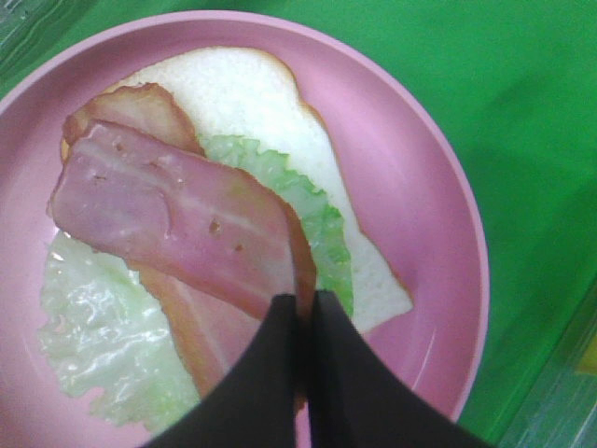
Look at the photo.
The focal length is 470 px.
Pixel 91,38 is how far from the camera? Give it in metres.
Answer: About 0.176m.
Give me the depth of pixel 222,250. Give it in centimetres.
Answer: About 13.9cm.
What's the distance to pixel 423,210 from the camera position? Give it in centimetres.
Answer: Roughly 19.7cm from the viewpoint.
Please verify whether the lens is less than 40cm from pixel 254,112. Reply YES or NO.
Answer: YES
